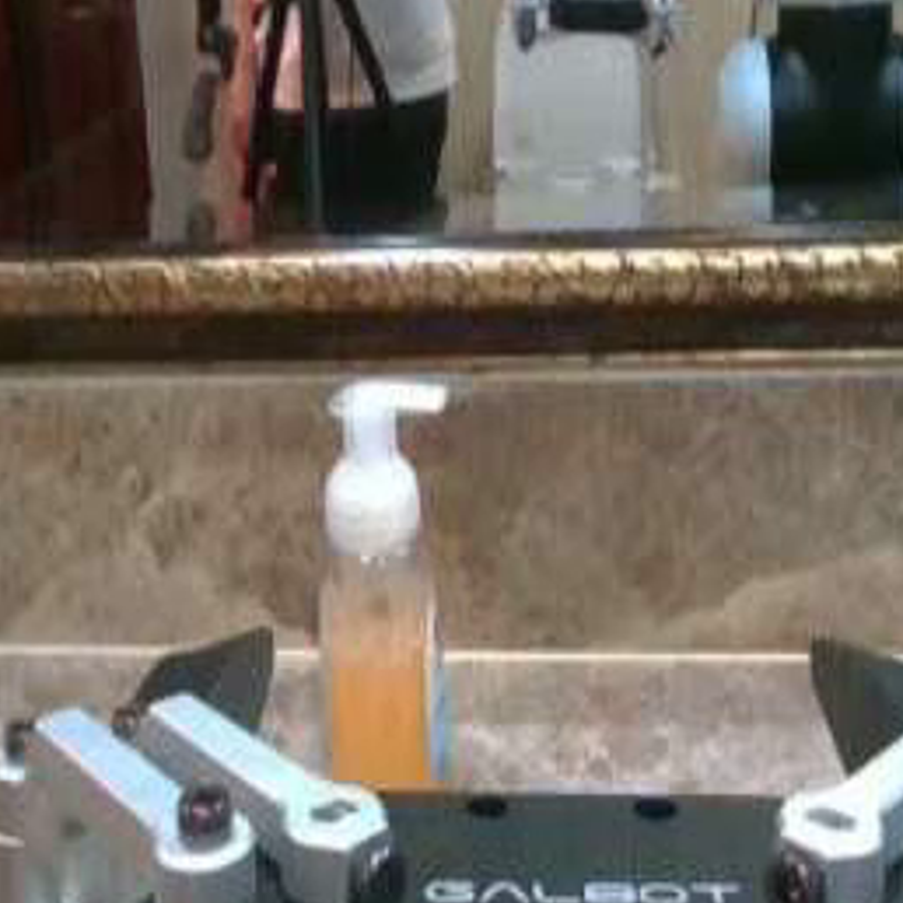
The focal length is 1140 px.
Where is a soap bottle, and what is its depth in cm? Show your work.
Location: (376, 607)
Endpoints: (323, 586), (432, 586)
Apparent span = 432 - 323 = 109 px
Real span ~ 4.7 cm
Distance from the camera = focal length * real span / apparent span = 1140 * 4.7 / 109 = 49.2 cm
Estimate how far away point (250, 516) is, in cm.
60.6
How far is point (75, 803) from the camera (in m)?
0.140
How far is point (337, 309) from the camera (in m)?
0.581
